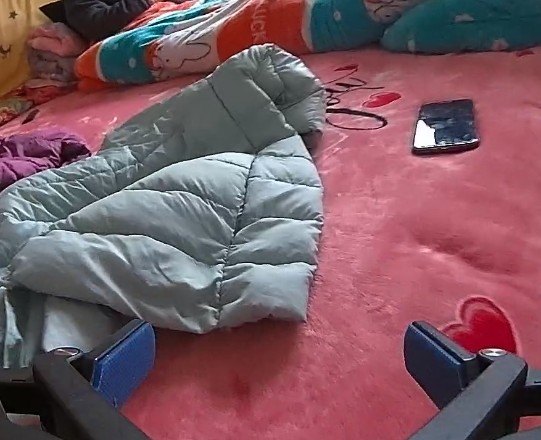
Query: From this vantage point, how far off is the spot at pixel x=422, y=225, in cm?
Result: 30.4
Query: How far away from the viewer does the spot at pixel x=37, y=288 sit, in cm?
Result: 27.0
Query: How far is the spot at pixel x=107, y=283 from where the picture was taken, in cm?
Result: 26.4
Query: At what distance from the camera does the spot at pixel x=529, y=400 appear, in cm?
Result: 7.7
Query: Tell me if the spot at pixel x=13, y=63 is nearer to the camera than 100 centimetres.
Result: no
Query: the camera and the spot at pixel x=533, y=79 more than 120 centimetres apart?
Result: no
